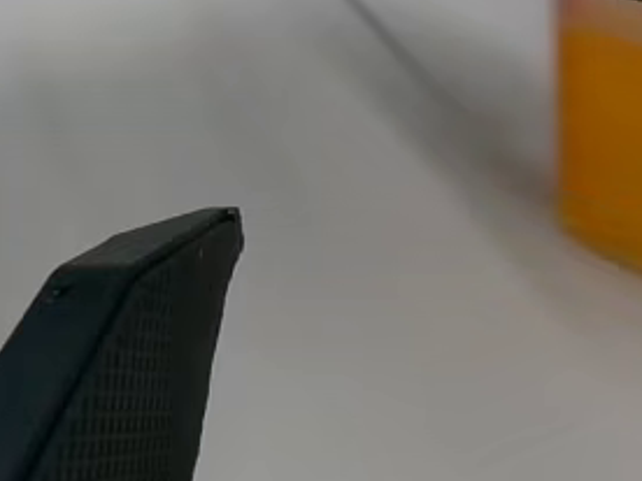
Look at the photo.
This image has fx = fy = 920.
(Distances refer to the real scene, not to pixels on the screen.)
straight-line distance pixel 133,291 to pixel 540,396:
200 mm
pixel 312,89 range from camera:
365 mm
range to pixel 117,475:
73 mm
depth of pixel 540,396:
258 mm
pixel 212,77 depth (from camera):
374 mm
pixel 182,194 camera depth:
327 mm
